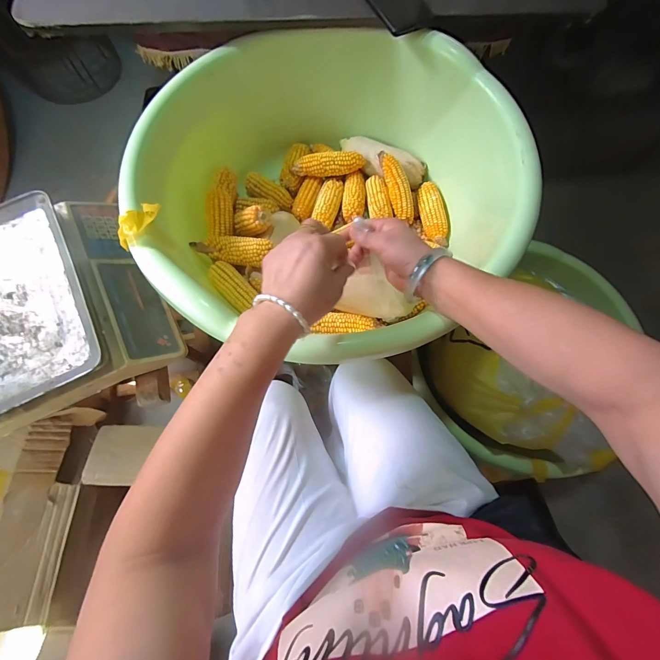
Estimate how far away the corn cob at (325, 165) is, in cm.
63.9
